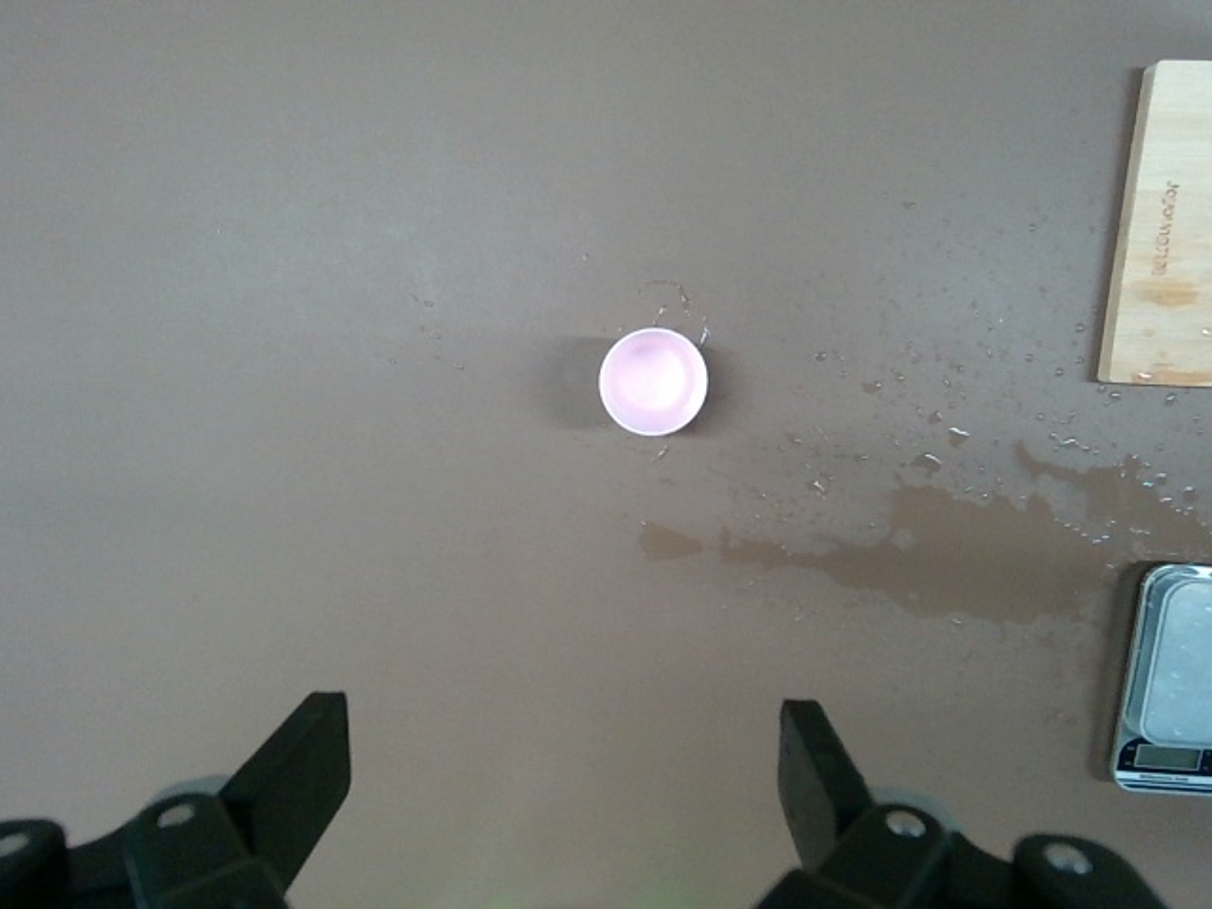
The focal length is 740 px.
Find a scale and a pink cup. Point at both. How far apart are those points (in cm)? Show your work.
Scale: at (1163, 733), depth ~ 60.5 cm
Pink cup: at (654, 374), depth ~ 55.5 cm
Gap in the image plane ~ 51.7 cm
Depth gap = 60.5 - 55.5 = 5.0 cm
Straight-line distance = sqrt(gap in the image plane**2 + depth gap**2) = sqrt(51.7**2 + 5.0**2) = 51.9 cm
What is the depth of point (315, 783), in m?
0.135
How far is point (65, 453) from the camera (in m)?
0.629
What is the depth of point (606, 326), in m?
0.601
